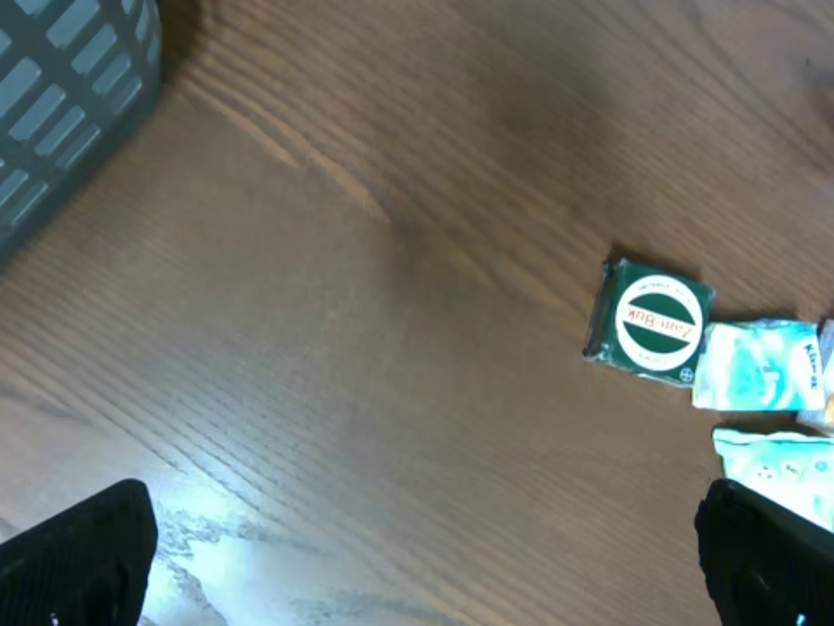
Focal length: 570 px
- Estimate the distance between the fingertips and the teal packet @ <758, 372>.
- 31.1 centimetres
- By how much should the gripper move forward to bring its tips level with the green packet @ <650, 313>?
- 22.6 centimetres
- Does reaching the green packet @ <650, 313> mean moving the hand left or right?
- right
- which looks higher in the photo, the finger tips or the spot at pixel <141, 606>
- the finger tips
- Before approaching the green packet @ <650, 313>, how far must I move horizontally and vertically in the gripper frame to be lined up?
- right 13.4 centimetres; down 7.3 centimetres
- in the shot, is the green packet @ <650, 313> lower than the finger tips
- no
